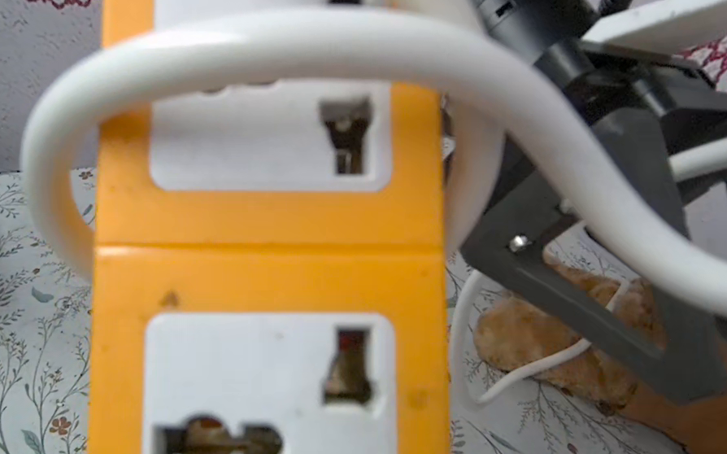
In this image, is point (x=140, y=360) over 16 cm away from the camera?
no

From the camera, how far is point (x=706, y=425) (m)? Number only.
0.484

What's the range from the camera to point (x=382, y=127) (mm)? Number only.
83

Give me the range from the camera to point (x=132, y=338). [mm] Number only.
72

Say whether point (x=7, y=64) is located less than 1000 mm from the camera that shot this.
yes

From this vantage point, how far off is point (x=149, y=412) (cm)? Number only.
7.1

